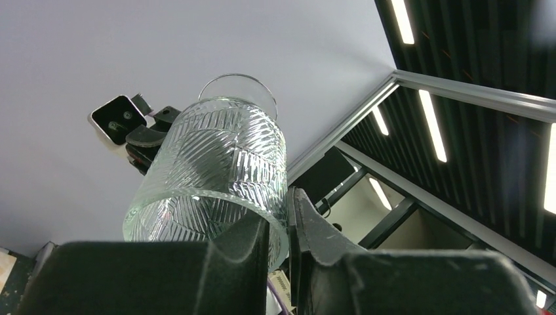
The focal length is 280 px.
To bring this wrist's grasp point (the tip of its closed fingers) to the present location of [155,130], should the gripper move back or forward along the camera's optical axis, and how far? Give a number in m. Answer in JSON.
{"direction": "forward", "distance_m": 0.126}

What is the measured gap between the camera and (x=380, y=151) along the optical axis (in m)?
4.293

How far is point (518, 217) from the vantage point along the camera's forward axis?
9.005 ft

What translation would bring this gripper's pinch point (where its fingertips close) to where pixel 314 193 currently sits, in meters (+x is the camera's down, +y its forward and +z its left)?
(0.101, 0.790, -0.105)

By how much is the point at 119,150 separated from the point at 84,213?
433 mm

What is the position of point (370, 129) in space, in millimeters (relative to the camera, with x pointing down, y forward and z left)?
(-404, 4101, -1276)

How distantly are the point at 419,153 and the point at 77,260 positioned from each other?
3.816 m

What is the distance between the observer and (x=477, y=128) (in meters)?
2.401

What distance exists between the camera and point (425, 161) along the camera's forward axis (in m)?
3.479

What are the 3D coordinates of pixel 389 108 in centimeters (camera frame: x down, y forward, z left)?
(-57.9, 334.6, -126.0)

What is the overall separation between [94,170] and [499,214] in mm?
3614

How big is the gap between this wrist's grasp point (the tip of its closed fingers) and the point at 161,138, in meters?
0.155

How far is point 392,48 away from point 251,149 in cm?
275.9

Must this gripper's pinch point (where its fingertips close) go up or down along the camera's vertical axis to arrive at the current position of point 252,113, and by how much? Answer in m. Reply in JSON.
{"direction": "up", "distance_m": 0.043}

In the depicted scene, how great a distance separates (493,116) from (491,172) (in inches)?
28.09

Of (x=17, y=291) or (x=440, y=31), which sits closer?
(x=17, y=291)

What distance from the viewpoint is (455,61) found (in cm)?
204.0

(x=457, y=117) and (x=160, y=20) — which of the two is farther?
(x=457, y=117)

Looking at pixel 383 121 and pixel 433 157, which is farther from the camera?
pixel 383 121

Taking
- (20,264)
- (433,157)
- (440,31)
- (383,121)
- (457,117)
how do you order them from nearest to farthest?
1. (20,264)
2. (440,31)
3. (457,117)
4. (433,157)
5. (383,121)

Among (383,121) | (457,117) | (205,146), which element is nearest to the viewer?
(205,146)

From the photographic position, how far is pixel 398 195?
4314mm

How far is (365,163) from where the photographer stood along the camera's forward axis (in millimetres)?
4651

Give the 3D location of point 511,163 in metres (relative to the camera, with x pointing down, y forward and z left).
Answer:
(0.046, 2.354, -1.925)

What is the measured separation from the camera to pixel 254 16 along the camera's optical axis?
598 mm

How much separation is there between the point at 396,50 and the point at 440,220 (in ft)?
7.800

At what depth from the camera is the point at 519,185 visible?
2.446m
